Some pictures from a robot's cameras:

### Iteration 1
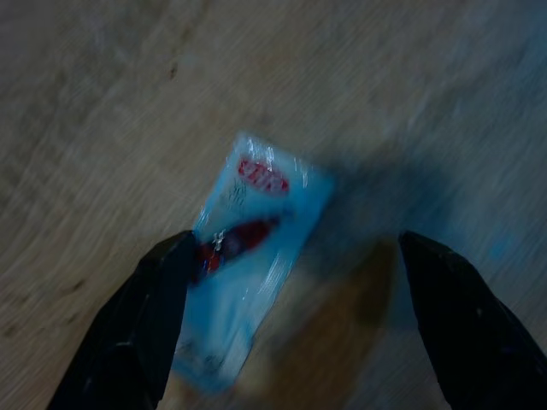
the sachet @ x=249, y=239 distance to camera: 4.4 in.
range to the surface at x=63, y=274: 4.6 in.

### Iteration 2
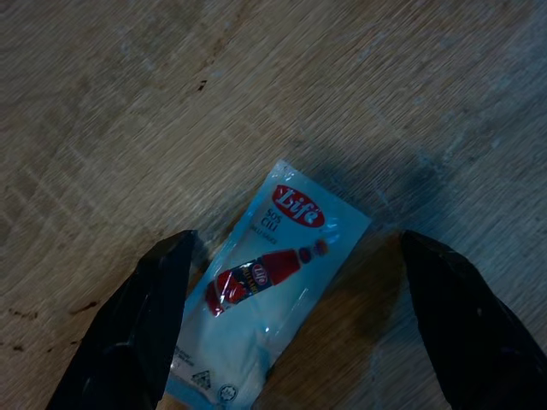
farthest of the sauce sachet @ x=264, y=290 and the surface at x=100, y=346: The sauce sachet @ x=264, y=290.
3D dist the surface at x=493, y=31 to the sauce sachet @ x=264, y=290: 4.3 in.

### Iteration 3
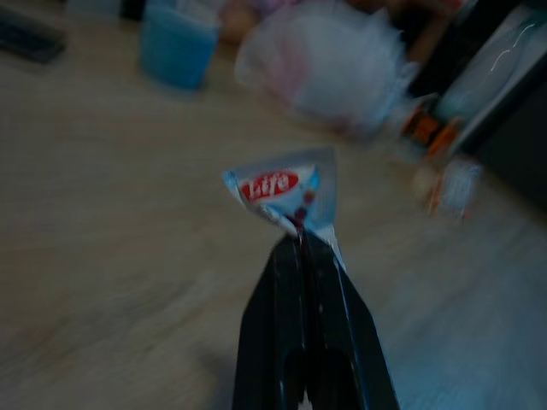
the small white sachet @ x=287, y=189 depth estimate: 4.6 in.
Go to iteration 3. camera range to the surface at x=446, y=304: 12.9 in.

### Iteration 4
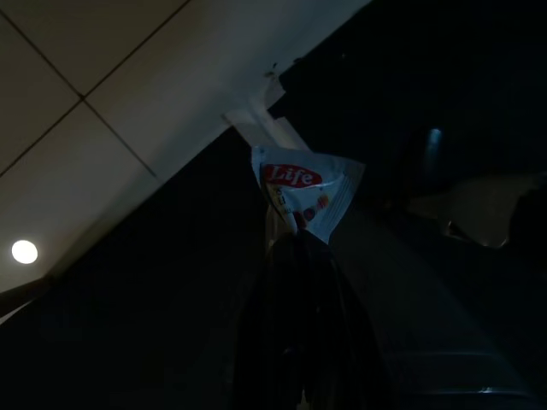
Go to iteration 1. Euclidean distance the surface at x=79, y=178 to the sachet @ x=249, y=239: 2.5 in.
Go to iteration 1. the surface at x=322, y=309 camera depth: 4.5 in.
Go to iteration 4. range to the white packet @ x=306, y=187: 4.8 in.
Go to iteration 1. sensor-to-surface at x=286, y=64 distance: 4.6 in.
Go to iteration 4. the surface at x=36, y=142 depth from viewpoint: 19.8 in.
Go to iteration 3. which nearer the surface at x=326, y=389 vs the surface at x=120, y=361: The surface at x=326, y=389.
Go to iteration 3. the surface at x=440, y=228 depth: 18.6 in.
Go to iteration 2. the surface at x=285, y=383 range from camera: 4.0 in.
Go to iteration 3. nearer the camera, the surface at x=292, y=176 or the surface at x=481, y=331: The surface at x=292, y=176.
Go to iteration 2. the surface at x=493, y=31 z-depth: 4.2 in.
